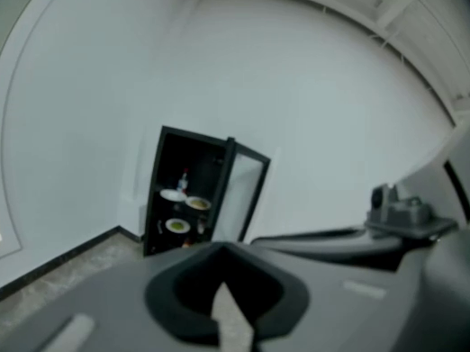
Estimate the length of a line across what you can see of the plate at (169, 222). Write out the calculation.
Real size: about 15.3 cm
Opposite edges: (166, 223), (189, 228)
Size in pixels = sqrt((189 - 166)^2 + (228 - 223)^2) = 24 px
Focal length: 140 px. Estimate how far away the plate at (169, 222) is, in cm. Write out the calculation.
Depth = focal length * real size / size in pixels = 140 * 15.3 / 24 = 89.2 cm
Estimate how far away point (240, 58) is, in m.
0.856
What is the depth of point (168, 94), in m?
0.959
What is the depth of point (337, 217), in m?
0.862
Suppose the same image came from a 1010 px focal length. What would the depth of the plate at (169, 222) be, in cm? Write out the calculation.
Depth = focal length * real size / size in pixels = 1010 * 15.3 / 24 = 643.9 cm
